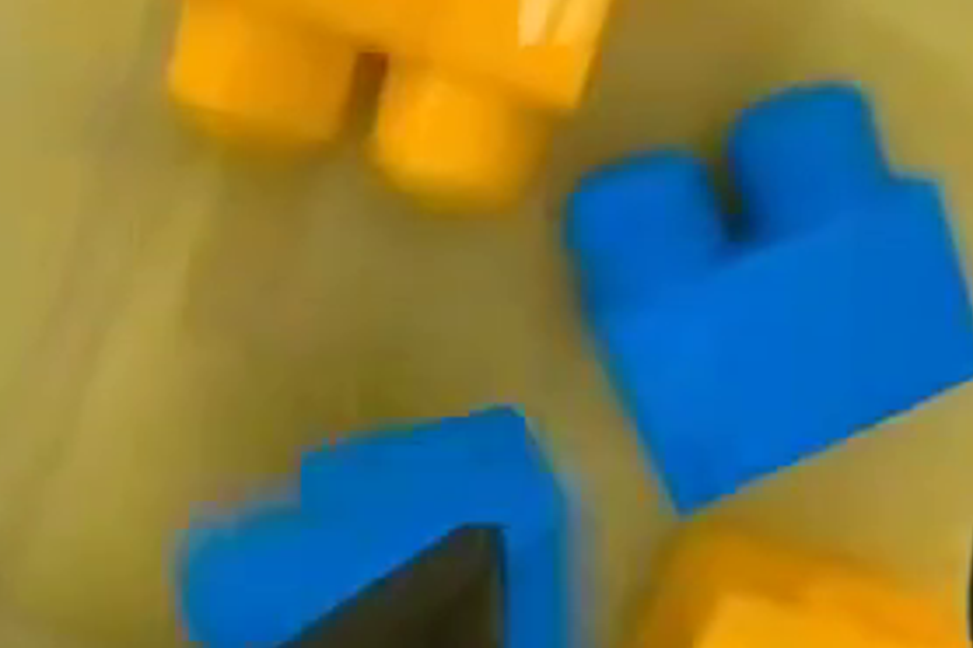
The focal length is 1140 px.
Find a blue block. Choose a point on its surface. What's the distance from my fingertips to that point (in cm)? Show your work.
Where the fingertips would meet: at (749, 583), depth ≈ 11.0 cm
Blue block: at (789, 324), depth ≈ 18.9 cm
Ahead = object depth − fingertip depth = 18.9 − 11.0 = 7.9 cm
Right of the fingertips ≈ 1.4 cm
Down from the fingertips ≈ -2.9 cm
Distance = √(ahead² + right² + down²) = √(7.9² + 1.4² + (-2.9)²) = 8.5 cm
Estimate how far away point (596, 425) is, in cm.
23.1
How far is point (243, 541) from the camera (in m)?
0.19
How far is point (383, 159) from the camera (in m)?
0.18
